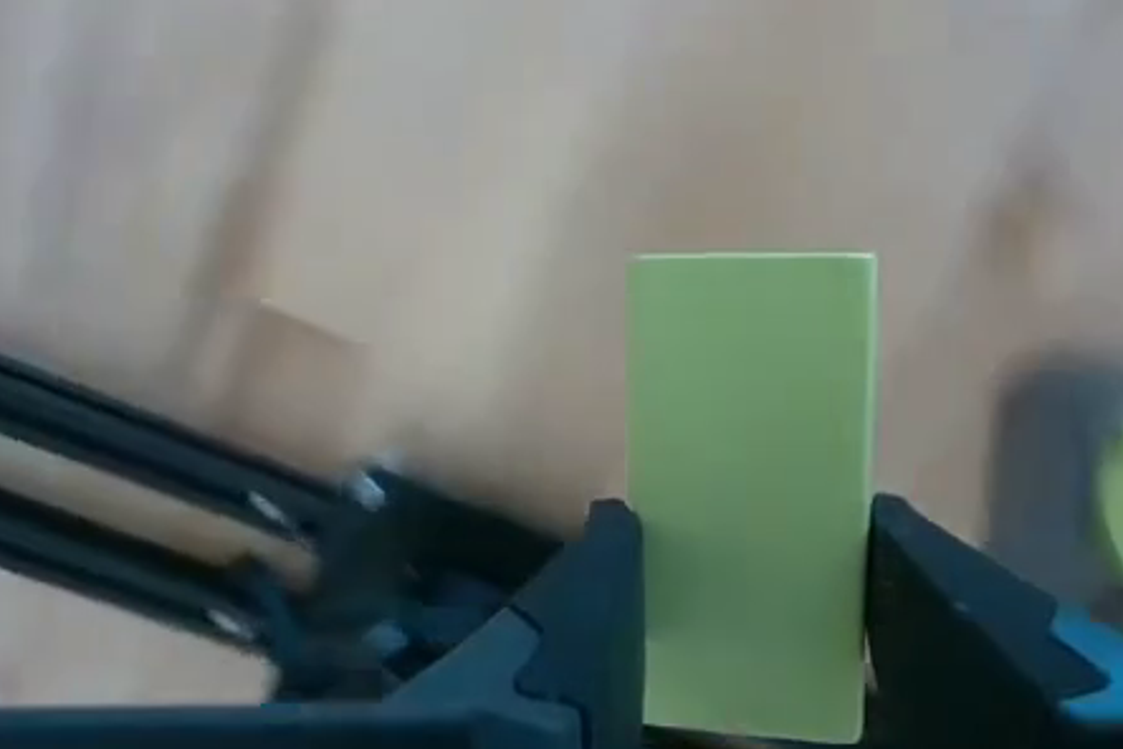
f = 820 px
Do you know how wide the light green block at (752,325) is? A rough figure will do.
Approx. 26 mm
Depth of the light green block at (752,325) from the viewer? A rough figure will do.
Approx. 85 mm
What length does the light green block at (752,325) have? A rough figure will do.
Approx. 55 mm
